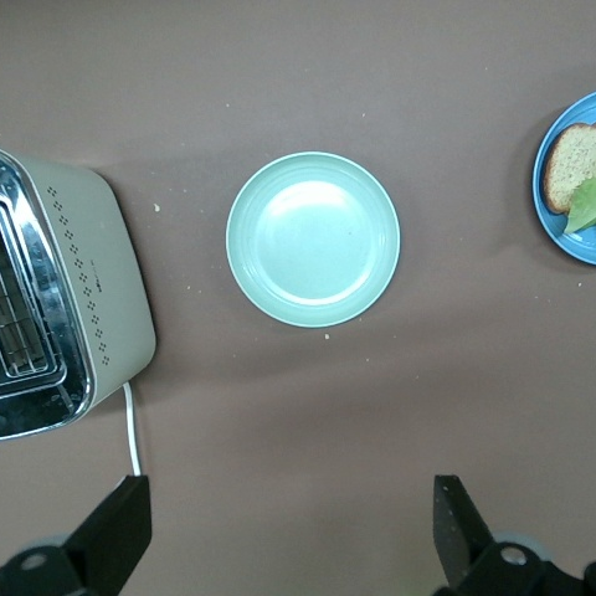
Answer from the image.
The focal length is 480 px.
(1) Please say distance from gripper finger tip until the toaster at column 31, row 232. (in inches) Reply in plain English.
Solution: The toaster is 13.6 in away.
